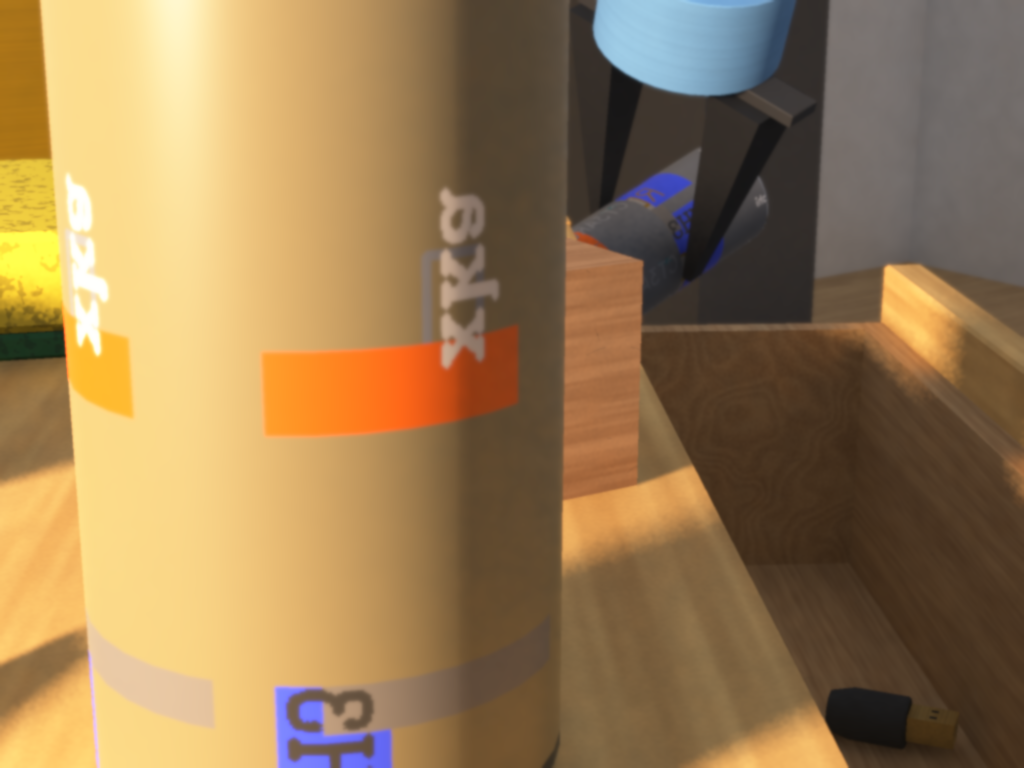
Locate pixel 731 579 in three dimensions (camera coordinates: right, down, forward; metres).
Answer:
(0.033, 0.029, 0.252)

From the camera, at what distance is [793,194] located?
1675 mm

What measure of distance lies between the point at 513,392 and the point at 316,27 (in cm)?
4.1

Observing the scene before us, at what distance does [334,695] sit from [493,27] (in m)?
0.07

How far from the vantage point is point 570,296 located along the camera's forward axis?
0.28 m

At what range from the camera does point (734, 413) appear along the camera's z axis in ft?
1.74

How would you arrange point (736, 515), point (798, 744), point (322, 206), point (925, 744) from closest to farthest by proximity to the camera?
point (322, 206)
point (798, 744)
point (925, 744)
point (736, 515)

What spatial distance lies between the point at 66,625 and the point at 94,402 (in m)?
0.08

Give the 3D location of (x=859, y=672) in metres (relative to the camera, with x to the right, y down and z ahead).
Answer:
(0.098, 0.081, 0.469)

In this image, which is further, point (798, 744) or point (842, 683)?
point (842, 683)

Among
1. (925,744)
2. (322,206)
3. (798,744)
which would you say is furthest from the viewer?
(925,744)

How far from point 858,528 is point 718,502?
0.149 feet

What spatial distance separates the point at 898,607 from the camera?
1.616 ft

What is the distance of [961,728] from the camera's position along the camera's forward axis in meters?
0.44

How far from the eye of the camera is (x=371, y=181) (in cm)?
15.1

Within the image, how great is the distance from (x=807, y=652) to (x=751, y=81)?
293 mm

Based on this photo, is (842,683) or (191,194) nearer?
(191,194)

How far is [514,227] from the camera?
162mm

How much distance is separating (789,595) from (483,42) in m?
0.39

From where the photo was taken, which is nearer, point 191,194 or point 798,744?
point 191,194

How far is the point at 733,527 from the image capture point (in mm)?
540

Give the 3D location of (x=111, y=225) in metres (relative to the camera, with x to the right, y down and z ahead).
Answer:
(-0.038, -0.015, 0.157)

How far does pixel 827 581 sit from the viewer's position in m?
0.53
